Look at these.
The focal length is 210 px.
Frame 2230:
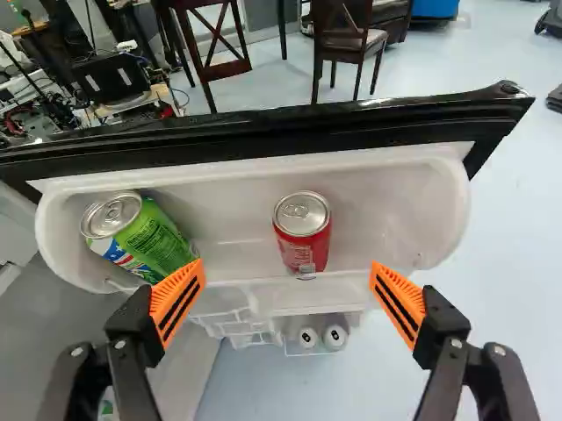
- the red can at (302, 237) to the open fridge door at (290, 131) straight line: 8.7 cm
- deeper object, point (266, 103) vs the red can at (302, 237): point (266, 103)
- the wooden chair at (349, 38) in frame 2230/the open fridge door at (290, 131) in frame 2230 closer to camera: the open fridge door
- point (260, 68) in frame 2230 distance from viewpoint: 237.2 cm
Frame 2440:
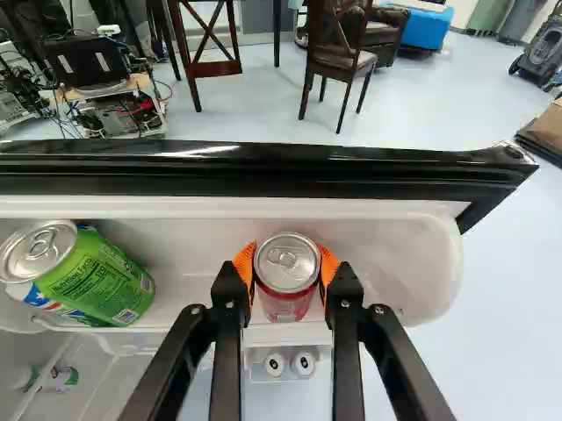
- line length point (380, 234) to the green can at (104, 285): 23.9 cm
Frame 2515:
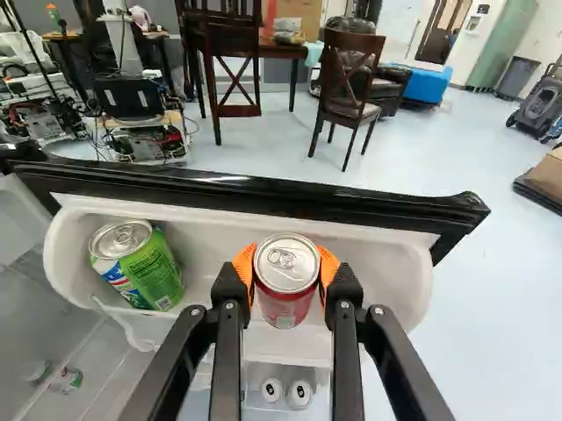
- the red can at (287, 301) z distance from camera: 14.2 cm
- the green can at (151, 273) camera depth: 21.5 cm
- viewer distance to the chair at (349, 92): 152.4 cm
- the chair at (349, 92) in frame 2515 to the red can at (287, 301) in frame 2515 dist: 174.8 cm
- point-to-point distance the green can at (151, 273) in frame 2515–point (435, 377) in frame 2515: 106.4 cm
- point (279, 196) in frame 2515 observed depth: 20.3 cm
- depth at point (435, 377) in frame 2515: 79.0 cm
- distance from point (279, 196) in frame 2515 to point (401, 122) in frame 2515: 333.1 cm
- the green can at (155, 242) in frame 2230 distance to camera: 19.9 cm
